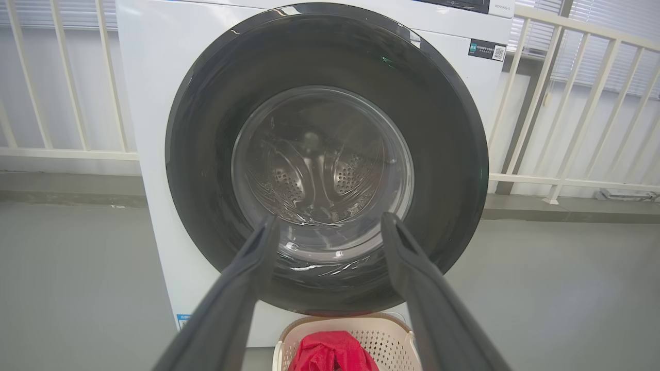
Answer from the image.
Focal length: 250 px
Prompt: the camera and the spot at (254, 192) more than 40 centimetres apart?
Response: yes

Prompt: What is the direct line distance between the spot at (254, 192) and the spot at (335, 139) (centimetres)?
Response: about 18.3 centimetres

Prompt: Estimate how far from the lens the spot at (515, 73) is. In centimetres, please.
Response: about 134.2 centimetres

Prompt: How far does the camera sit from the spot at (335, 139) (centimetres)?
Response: about 45.9 centimetres

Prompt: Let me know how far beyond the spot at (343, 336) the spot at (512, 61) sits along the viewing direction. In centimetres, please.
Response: about 78.0 centimetres

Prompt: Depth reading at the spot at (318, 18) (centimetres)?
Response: about 29.3 centimetres

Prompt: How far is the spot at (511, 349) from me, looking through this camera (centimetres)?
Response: about 65.1 centimetres

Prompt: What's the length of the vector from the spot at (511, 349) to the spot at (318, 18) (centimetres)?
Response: about 89.3 centimetres

